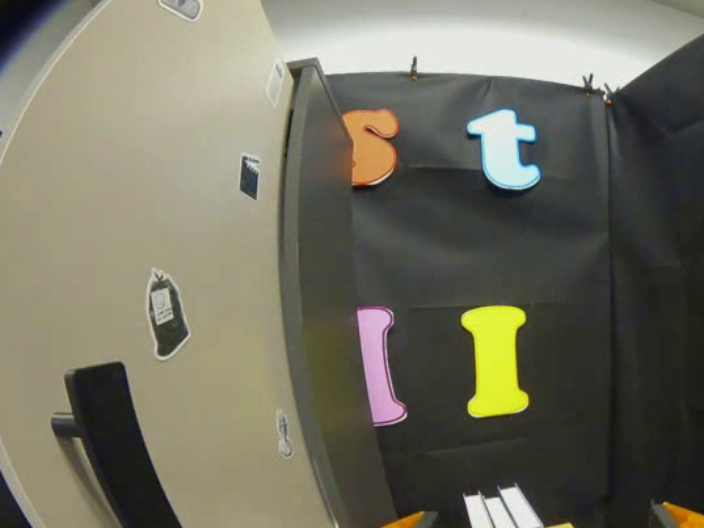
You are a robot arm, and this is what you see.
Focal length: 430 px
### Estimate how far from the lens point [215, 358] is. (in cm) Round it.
Roughly 28 centimeters from the viewpoint.

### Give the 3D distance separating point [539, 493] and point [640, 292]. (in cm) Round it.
About 66 centimeters.

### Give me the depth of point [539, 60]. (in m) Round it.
The camera is 1.09 meters from point [539, 60].

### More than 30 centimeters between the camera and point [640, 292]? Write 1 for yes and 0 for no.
1

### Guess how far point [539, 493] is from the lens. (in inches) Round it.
It's about 33 inches away.

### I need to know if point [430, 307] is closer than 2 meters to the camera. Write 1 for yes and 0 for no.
1

